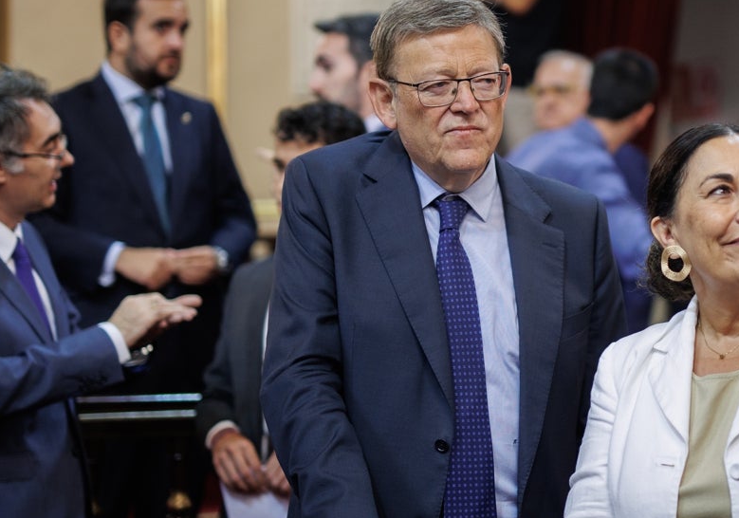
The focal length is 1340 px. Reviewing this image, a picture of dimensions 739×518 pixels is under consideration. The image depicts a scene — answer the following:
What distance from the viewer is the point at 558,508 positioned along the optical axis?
2300 millimetres

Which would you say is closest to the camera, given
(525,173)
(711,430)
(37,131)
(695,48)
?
(711,430)

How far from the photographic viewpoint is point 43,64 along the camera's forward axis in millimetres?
7486

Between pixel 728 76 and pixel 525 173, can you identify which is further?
pixel 728 76

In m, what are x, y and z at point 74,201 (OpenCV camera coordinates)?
(-0.93, -0.18, 4.30)

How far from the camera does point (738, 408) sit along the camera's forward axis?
2.03 meters

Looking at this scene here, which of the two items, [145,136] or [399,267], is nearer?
[399,267]

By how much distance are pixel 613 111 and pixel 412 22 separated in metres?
2.50

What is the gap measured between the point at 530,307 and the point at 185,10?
2656 millimetres

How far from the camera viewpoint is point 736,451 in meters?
1.99

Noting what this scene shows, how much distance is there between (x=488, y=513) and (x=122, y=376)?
3.45 feet

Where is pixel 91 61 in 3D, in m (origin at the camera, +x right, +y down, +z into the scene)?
(-1.53, -1.09, 7.50)

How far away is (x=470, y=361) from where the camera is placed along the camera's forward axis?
2.26 meters

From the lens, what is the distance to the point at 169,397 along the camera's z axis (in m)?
3.33

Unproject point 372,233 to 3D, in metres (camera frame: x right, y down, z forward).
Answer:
(0.01, -0.04, 2.31)

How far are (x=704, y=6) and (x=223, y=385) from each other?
662cm

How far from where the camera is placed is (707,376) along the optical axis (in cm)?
214

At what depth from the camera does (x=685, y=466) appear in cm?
204

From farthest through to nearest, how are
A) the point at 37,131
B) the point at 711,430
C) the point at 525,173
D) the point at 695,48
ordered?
the point at 695,48
the point at 37,131
the point at 525,173
the point at 711,430

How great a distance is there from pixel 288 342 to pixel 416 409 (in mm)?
245

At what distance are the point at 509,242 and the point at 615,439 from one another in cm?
41

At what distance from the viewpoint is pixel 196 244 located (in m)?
4.36
